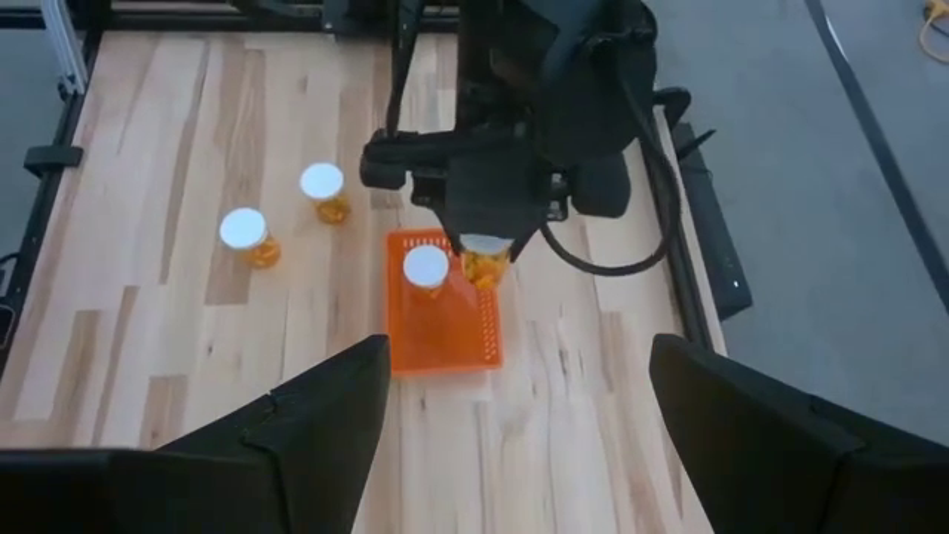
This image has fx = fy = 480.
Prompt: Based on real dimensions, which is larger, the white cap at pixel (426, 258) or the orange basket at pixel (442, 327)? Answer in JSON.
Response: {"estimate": "orange basket"}

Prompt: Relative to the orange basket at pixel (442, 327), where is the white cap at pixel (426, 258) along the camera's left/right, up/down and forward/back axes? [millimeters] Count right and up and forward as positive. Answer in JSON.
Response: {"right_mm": -14, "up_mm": 74, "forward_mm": -42}

